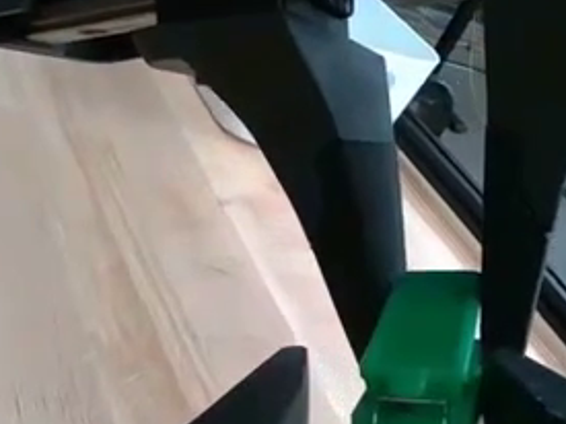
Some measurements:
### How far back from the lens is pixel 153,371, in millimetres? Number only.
252

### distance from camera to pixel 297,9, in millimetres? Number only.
116

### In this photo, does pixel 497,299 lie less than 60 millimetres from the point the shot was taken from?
no

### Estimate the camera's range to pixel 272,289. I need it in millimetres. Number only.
318

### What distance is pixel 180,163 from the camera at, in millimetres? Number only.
372

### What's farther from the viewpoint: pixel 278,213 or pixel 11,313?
pixel 278,213

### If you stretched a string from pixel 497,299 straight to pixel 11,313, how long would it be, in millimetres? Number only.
194

